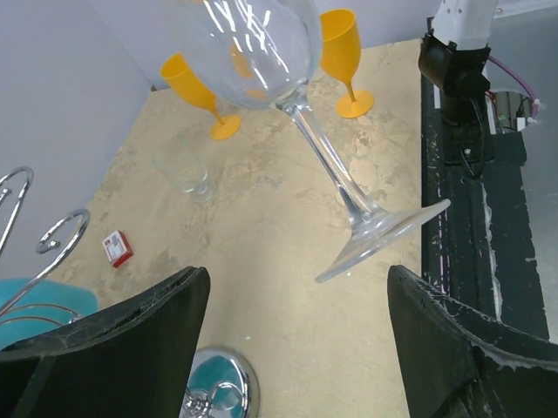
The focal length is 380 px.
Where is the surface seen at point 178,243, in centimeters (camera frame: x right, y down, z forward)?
(-17.5, 6.0, 67.6)

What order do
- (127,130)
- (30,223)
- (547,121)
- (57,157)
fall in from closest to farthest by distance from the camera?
(547,121)
(30,223)
(57,157)
(127,130)

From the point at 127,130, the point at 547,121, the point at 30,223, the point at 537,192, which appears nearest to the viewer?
the point at 537,192

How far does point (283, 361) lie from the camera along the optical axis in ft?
1.575

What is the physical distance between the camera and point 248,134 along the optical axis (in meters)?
0.774

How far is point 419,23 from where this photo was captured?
75.7 centimetres

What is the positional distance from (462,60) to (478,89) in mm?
49

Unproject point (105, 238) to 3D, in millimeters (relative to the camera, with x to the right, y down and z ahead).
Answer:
(-336, 57, 762)

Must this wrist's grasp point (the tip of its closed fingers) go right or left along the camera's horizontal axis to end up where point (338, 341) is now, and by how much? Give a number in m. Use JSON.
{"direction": "right", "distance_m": 0.069}

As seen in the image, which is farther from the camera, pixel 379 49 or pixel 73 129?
pixel 73 129

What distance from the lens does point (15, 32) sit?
0.752 metres

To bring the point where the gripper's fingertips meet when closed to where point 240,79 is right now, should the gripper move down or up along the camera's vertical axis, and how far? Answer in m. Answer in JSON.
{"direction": "up", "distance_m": 0.085}

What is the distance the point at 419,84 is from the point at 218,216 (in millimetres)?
438

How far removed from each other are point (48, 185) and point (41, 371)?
2.771 feet

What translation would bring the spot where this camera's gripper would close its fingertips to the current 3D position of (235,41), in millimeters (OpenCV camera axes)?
(-25, -99, 17)

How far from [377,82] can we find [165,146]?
47.3 centimetres

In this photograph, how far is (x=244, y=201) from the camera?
0.670 m

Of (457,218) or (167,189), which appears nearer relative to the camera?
(457,218)

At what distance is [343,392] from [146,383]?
15.36 inches

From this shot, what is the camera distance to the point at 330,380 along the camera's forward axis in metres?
0.443

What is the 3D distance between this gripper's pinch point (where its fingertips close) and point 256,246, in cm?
45.9

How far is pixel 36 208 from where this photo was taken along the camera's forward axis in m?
0.767

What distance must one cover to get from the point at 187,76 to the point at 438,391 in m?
0.691

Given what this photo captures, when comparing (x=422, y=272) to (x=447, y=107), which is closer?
(x=422, y=272)

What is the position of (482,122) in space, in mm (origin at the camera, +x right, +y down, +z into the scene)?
(310, -132, 541)

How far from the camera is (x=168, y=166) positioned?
804 mm

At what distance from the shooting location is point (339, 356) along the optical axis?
1.494 feet
